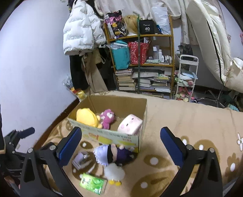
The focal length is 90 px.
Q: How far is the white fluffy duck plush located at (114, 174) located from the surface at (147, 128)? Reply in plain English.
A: It's about 20.6 centimeters.
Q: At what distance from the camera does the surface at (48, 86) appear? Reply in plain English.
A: Roughly 86.9 centimeters from the viewpoint.
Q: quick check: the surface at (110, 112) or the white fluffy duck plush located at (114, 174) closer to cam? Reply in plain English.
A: the white fluffy duck plush located at (114, 174)
